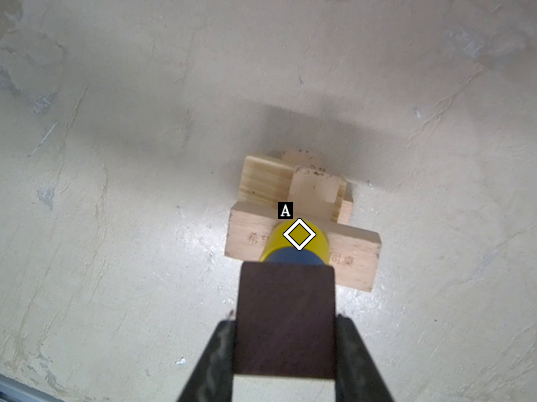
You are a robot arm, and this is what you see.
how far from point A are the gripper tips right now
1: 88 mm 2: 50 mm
2: 50 mm
